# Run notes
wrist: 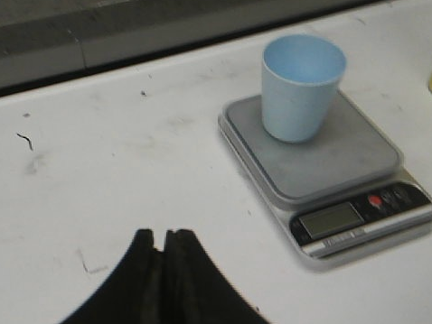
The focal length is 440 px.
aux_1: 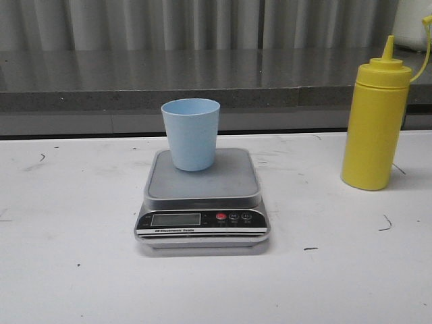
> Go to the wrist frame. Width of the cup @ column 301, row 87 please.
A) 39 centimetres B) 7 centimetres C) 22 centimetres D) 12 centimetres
B) 7 centimetres
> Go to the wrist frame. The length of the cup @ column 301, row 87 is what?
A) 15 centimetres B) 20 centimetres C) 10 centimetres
C) 10 centimetres
